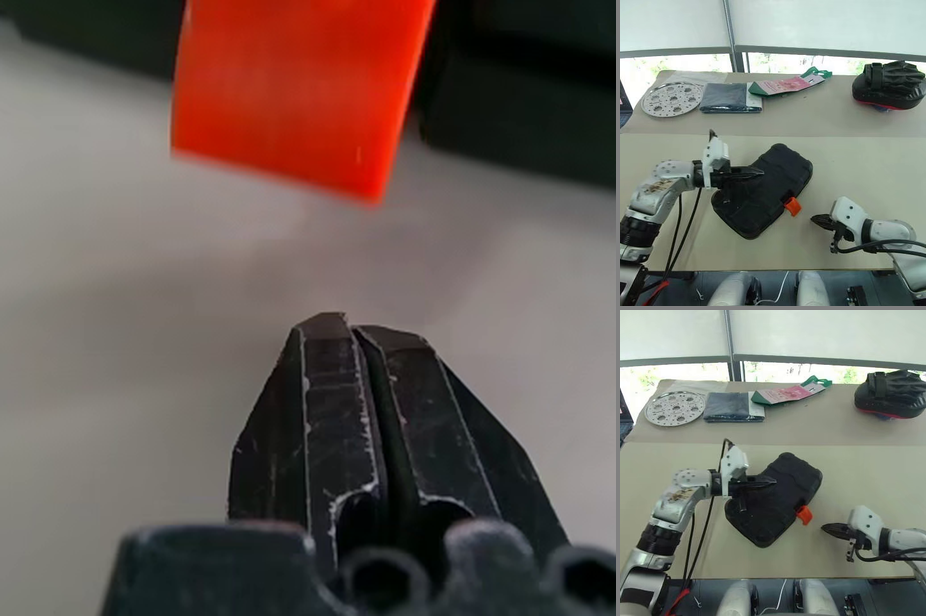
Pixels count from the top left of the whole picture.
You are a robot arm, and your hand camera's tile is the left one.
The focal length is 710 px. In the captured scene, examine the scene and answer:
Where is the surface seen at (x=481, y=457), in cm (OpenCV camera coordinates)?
(1.7, 1.4, 6.8)

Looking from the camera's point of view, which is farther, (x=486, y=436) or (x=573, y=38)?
(x=573, y=38)

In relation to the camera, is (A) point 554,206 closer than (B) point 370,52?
No

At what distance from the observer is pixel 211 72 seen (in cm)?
7.6

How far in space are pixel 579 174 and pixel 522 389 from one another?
1.63 inches

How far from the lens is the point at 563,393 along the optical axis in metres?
0.109

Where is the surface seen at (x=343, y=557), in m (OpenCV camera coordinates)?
(0.003, 0.022, 0.062)

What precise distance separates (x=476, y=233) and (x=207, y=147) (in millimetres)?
59

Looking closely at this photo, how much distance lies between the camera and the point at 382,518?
0.066m

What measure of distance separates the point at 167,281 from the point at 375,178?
0.049m

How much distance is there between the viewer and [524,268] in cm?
11.9

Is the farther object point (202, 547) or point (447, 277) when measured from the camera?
point (447, 277)

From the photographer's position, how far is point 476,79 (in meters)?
0.106

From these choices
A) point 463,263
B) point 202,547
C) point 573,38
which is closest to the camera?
point 202,547

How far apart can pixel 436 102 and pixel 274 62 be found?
0.154 feet

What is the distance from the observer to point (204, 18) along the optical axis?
0.073 m

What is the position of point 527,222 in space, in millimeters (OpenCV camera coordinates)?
(38, -15, 123)

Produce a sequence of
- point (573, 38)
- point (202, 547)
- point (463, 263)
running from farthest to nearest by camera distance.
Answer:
1. point (463, 263)
2. point (573, 38)
3. point (202, 547)

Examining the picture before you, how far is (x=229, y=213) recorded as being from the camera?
0.121m

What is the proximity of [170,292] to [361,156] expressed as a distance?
0.160 ft

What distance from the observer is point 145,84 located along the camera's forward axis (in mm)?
133

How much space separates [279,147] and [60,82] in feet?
0.243

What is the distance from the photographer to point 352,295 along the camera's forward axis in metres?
0.114
